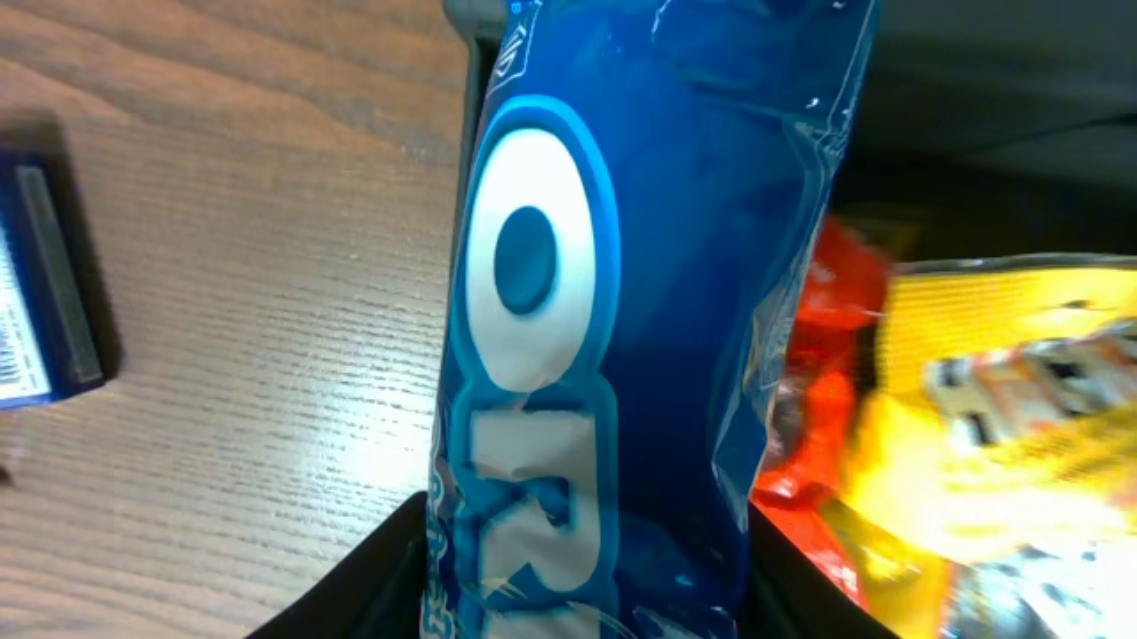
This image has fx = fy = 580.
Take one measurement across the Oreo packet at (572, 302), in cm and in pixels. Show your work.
Real size ≈ 4.1 cm
Edge pixels: (454, 277), (784, 347)
Apparent size = √((784 − 454)² + (347 − 277)²) = 337 px
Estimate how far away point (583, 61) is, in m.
0.063
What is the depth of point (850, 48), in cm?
6.4
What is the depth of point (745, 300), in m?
0.063
